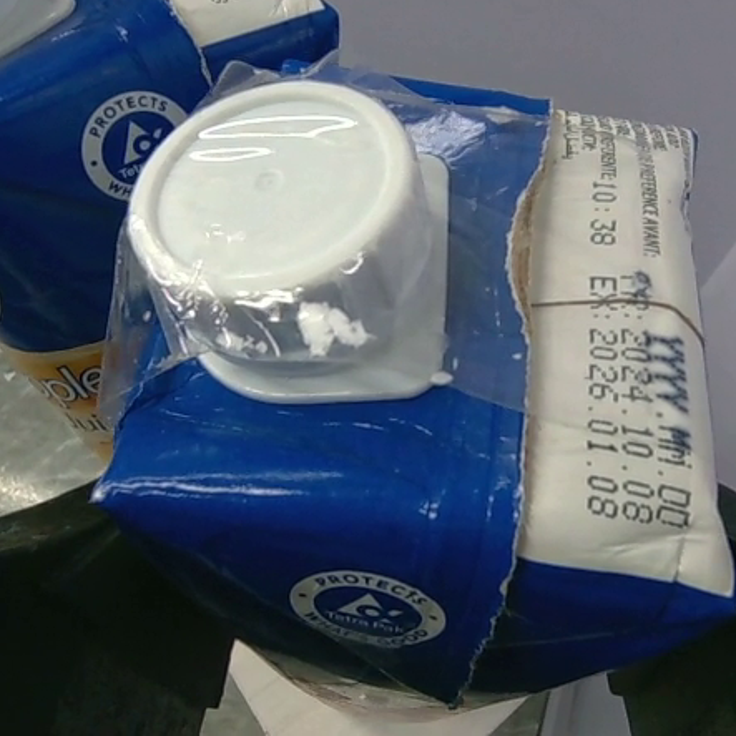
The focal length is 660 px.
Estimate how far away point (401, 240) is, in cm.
6.4
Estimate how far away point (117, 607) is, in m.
0.067
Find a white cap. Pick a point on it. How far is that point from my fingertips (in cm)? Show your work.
Where the fingertips would meet: at (421, 415), depth ≈ 14.9 cm
White cap: at (283, 225), depth ≈ 6.2 cm
Ahead = object depth - fingertip depth = 6.2 - 14.9 = -8.7 cm
Right of the fingertips ≈ -1.0 cm
Down from the fingertips ≈ -2.9 cm
Total distance = √(ahead² + right² + down²) = √((-8.7)² + (-1.0)² + (-2.9)²) = 9.2 cm
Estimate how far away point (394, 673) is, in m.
0.087
